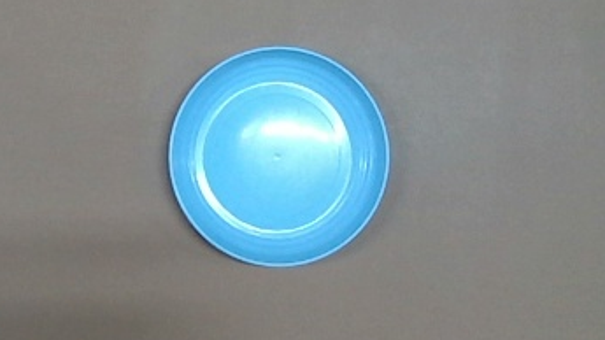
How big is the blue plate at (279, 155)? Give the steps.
True span ≈ 19.7 cm
Edges: (169, 156), (388, 156)
Span in pixels = 388 - 169 = 219 px
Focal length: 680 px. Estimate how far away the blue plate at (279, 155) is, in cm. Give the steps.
Distance = focal length · true span / span in pixels = 680 · 19.7 / 219 = 61.2 cm
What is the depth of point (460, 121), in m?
0.631
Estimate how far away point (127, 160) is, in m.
0.635
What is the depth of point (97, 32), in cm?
63.5
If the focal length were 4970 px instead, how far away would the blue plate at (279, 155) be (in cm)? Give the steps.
Distance = focal length · true span / span in pixels = 4970 · 19.7 / 219 = 447.1 cm
